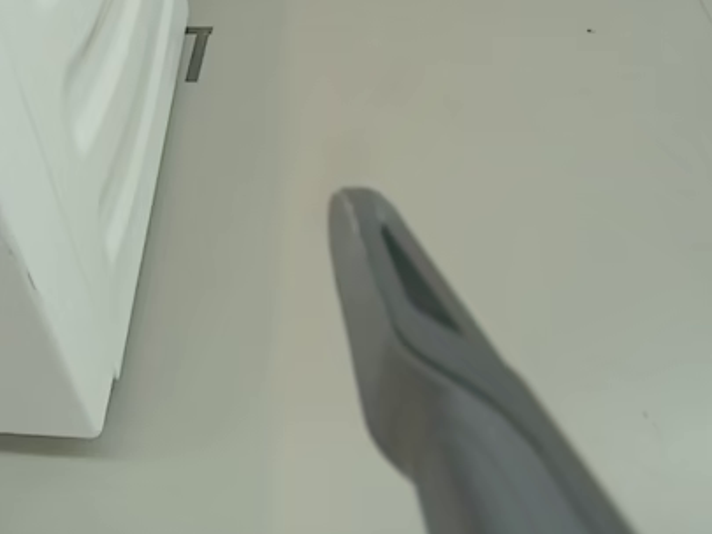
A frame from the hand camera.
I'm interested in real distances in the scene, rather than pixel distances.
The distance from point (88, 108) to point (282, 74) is 32 centimeters.
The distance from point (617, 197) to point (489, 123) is 10 centimeters.
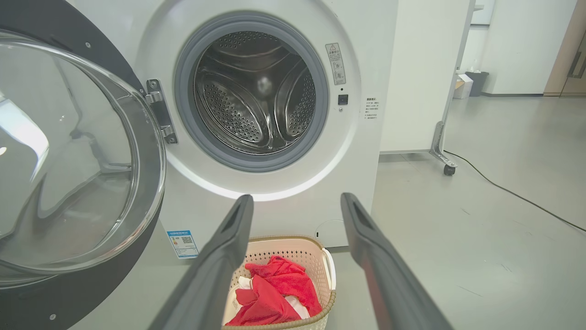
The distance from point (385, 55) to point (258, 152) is 32 centimeters.
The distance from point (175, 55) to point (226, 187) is 29 centimeters.
